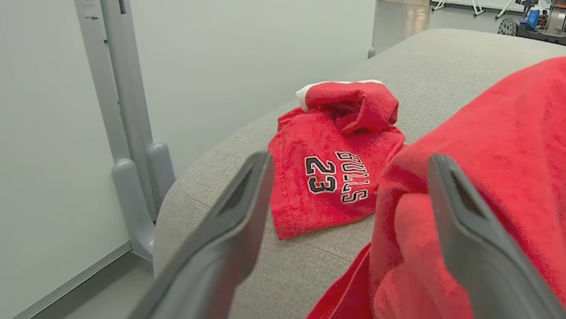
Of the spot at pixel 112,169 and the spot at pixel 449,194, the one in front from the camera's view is the spot at pixel 449,194.
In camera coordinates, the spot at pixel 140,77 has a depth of 72.0 cm.
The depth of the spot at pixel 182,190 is 48.6 cm.
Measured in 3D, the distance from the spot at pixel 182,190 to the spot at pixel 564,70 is 42.3 cm.
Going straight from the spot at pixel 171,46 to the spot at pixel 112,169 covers 24.8 cm.
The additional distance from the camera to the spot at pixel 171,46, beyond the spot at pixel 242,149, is 24.0 cm.
